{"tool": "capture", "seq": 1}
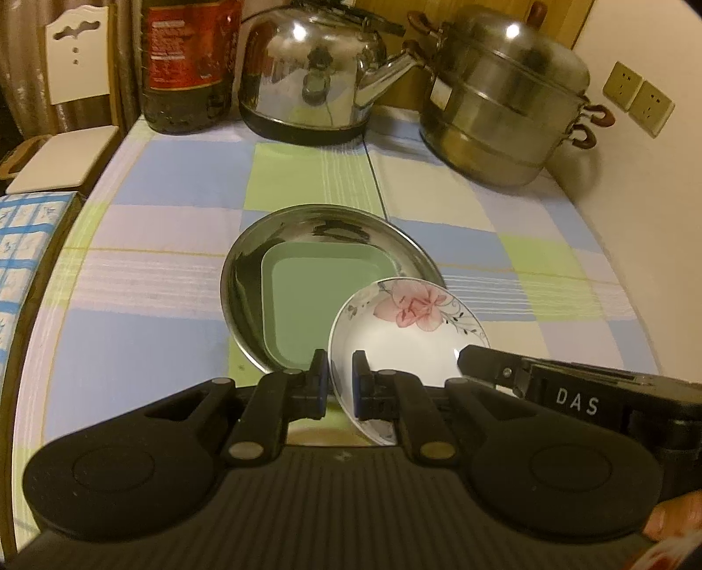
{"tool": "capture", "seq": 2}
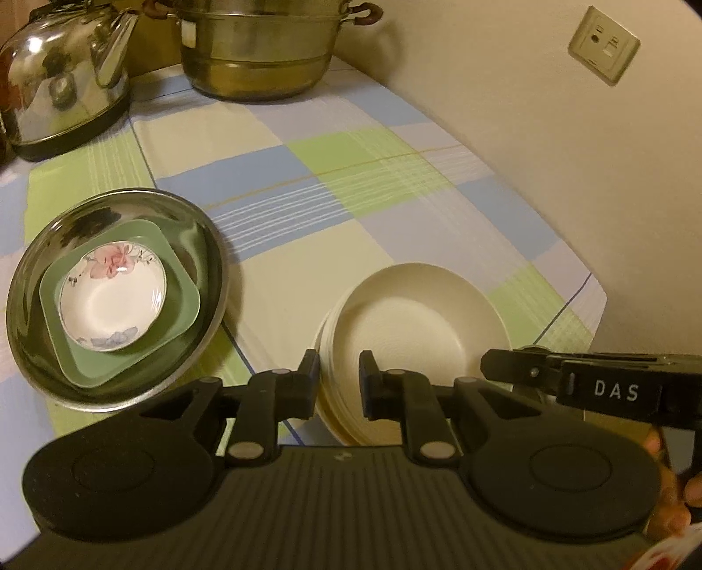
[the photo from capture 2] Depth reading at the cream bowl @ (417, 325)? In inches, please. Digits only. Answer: 8.1
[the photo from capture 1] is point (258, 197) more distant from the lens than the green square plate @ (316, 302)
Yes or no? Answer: Yes
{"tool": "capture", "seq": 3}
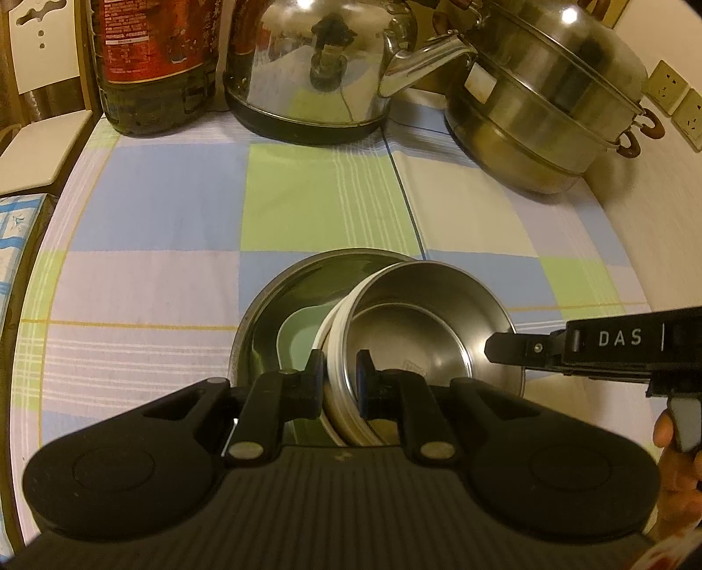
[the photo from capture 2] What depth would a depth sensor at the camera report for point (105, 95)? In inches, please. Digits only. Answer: 12.2
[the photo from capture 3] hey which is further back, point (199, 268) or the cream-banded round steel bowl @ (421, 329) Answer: point (199, 268)
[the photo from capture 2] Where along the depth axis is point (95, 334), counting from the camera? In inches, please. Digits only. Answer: 8.1
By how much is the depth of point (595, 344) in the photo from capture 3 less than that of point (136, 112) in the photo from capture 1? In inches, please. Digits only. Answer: 40.2
